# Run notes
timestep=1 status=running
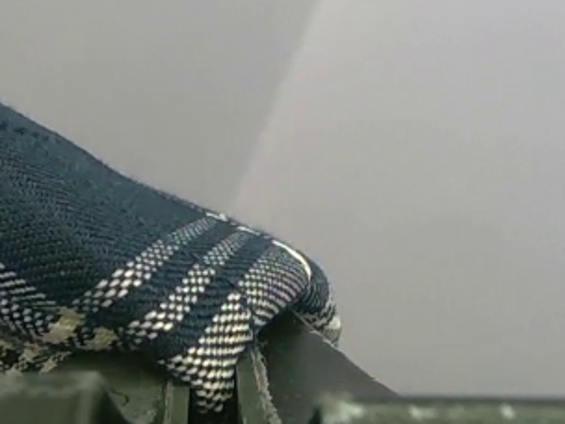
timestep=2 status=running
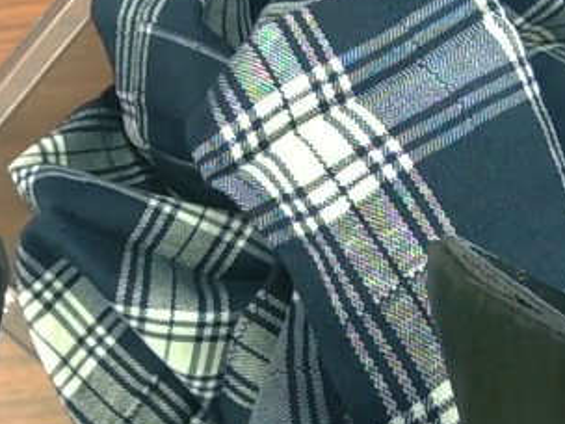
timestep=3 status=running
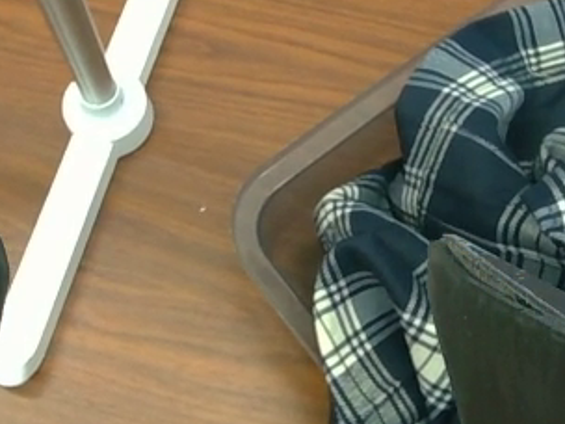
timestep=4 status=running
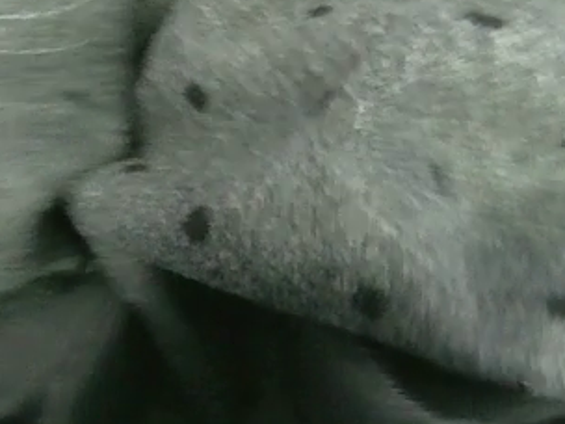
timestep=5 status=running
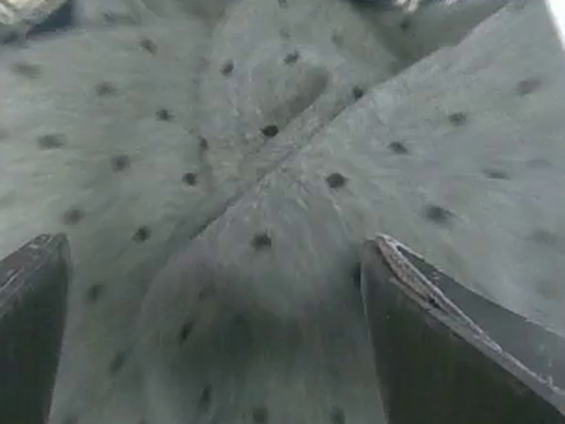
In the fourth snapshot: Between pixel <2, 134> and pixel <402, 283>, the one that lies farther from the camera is pixel <2, 134>.
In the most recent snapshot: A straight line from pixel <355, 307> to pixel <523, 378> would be ten centimetres long.
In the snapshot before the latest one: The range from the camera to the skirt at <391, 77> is ten centimetres.
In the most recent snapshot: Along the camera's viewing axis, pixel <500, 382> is eight centimetres out.
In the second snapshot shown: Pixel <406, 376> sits sixteen centimetres from the camera.
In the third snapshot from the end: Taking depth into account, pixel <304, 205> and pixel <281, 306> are seven centimetres apart.
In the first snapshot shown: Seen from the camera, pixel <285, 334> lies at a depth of nine centimetres.
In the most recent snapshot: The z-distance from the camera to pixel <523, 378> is eight centimetres.
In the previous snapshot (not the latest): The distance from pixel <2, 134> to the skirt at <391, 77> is six centimetres.
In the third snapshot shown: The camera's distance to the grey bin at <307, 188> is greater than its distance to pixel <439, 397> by six centimetres.
